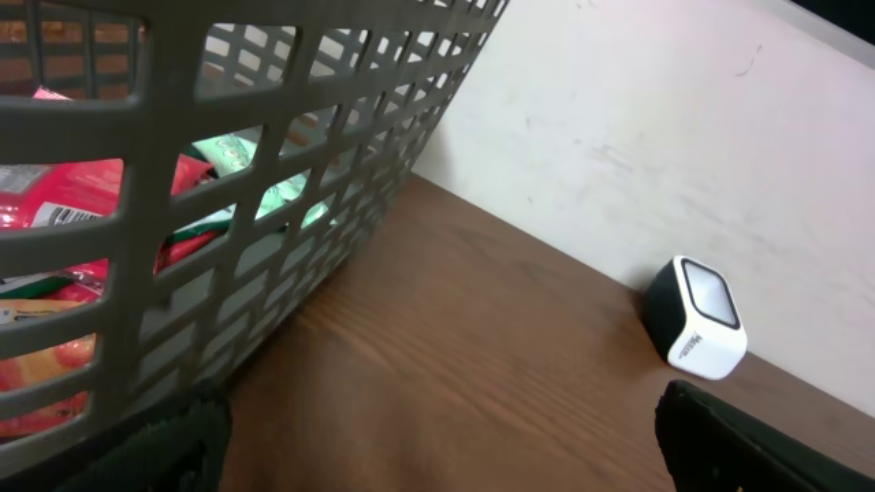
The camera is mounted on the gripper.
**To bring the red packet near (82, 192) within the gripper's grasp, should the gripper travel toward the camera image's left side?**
yes

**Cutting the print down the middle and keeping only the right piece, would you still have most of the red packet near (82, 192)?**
no

